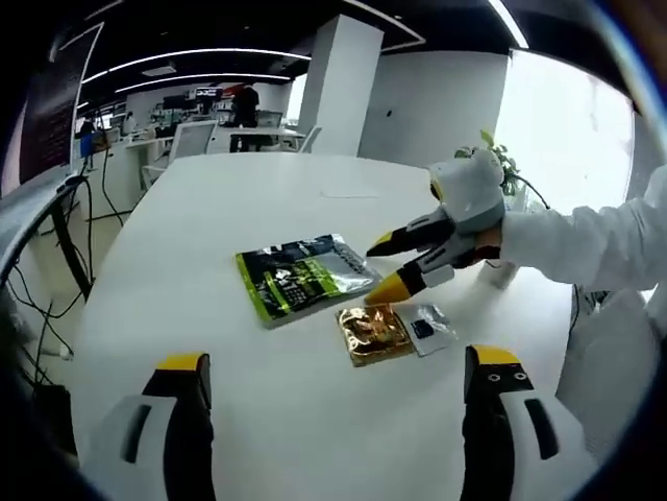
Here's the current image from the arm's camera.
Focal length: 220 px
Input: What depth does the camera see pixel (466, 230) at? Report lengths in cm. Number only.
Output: 19.6
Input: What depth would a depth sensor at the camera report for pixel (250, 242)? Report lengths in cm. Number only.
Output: 29.9
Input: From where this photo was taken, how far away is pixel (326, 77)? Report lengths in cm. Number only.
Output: 219.6
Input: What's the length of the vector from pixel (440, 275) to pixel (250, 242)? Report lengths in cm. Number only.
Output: 24.9
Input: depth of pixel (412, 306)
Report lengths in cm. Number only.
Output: 24.8
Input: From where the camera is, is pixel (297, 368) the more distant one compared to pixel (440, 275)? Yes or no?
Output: no
